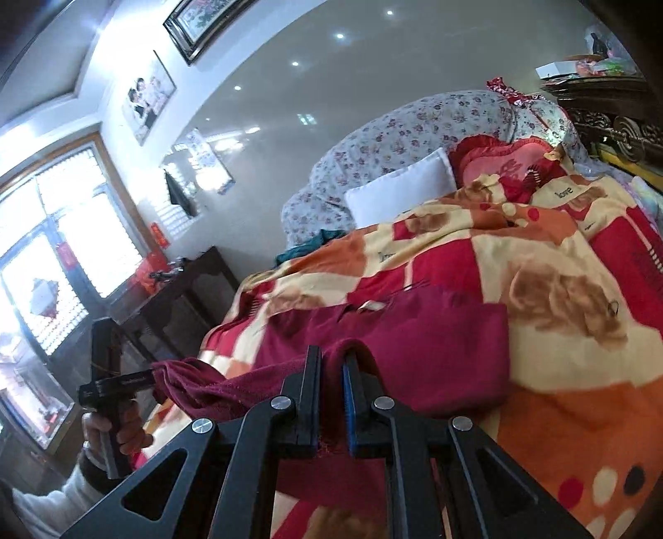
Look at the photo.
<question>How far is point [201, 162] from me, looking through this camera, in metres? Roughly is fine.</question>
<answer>1.51 m</answer>
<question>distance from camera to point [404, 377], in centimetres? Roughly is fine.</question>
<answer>24 cm</answer>
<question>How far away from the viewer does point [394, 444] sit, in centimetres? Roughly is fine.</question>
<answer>6 cm</answer>
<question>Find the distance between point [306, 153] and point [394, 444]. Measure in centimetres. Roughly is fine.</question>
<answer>139 cm</answer>
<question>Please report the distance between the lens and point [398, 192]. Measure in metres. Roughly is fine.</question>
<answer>0.76 m</answer>
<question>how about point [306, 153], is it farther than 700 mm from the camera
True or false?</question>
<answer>true</answer>
